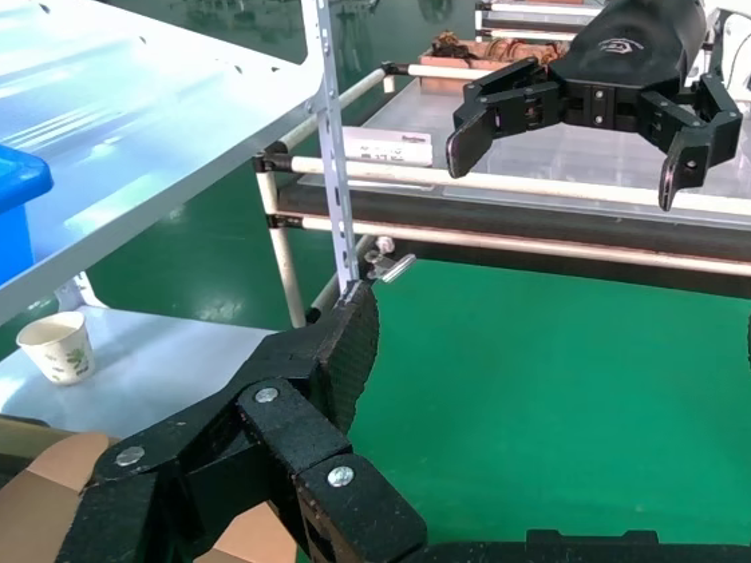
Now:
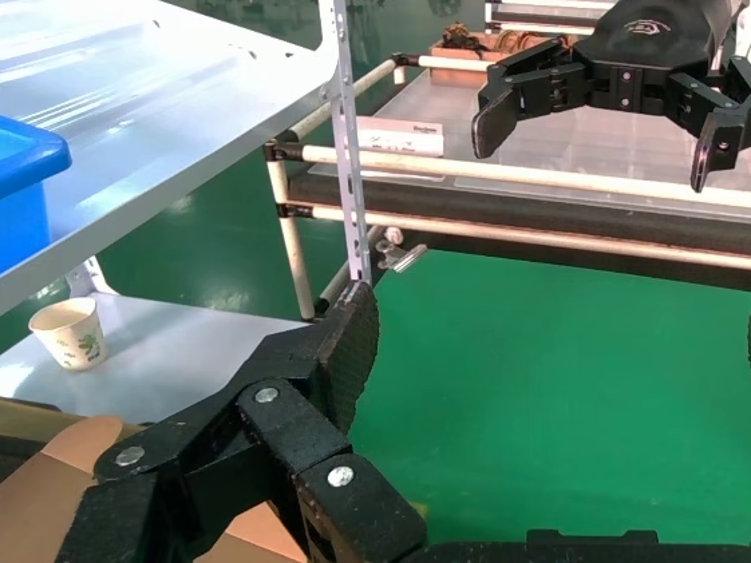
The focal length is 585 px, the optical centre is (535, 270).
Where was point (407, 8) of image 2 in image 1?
[399, 15]
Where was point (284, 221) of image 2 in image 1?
[274, 231]
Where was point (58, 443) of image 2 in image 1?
[44, 460]
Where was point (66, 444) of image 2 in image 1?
[52, 461]
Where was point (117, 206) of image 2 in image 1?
[104, 223]
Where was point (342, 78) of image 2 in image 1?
[327, 92]
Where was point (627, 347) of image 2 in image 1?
[615, 354]
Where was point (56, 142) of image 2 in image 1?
[38, 165]
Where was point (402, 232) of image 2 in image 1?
[393, 240]
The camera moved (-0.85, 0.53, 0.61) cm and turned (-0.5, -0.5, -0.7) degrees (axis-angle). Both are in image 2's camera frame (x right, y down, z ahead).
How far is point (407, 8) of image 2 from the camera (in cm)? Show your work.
Match in image 1: (399, 15)
Lens distortion: small
Without the rotation = (399, 15) rotated by (0.5, 0.5, 0.7) degrees = (407, 8)
Parallax in x = 407 − 407 = 0 px, too small to triangulate
Estimated depth ≈ 490.2 cm
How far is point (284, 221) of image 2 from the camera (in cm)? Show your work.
Match in image 1: (274, 231)
Lens distortion: small
Without the rotation = (274, 231) rotated by (0.5, 0.5, 0.7) degrees = (280, 223)
Parallax in x = 280 − 284 = -4 px, too small to triangulate
Estimated depth ≈ 114.0 cm
